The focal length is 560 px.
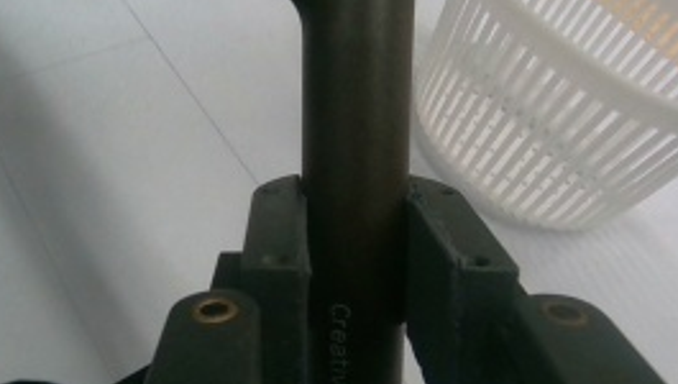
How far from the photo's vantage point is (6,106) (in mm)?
244

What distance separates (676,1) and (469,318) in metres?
0.243

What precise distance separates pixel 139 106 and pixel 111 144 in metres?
0.027

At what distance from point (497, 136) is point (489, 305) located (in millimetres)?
185

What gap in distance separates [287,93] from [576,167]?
0.142m

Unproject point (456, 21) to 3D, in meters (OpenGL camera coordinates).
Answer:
(0.050, 0.074, -0.246)

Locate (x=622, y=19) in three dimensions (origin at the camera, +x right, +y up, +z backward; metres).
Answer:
(0.134, 0.082, -0.272)

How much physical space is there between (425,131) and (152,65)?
0.144 meters

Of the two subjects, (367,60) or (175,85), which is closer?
(367,60)

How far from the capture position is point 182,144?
0.841ft

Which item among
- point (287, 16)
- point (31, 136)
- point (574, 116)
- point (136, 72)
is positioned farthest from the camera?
point (287, 16)

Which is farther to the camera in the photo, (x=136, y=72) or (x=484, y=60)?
(x=136, y=72)

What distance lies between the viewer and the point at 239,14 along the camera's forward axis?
1.040 feet

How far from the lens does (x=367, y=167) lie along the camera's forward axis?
8.4 cm

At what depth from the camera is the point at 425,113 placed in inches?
11.11

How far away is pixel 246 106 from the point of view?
28.0 cm

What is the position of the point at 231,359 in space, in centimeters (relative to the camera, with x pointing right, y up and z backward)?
(-1.2, -1.8, -5.9)

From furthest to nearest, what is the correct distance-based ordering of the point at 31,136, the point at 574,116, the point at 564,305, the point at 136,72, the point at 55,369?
the point at 136,72, the point at 31,136, the point at 574,116, the point at 55,369, the point at 564,305

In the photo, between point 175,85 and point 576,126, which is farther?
point 175,85

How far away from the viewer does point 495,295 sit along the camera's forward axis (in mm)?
72

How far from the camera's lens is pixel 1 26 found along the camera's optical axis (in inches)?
10.60

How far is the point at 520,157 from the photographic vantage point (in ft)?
0.798
